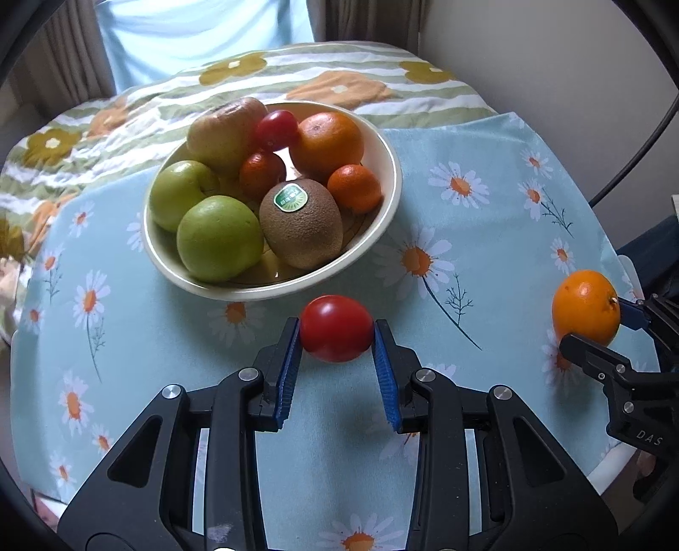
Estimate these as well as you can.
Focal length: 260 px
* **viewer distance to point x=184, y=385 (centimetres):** 13.5
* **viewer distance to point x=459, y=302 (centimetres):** 16.5
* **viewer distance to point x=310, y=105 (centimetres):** 21.7
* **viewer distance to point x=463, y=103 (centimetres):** 57.0
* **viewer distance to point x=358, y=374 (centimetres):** 14.4
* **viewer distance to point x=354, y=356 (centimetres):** 10.9
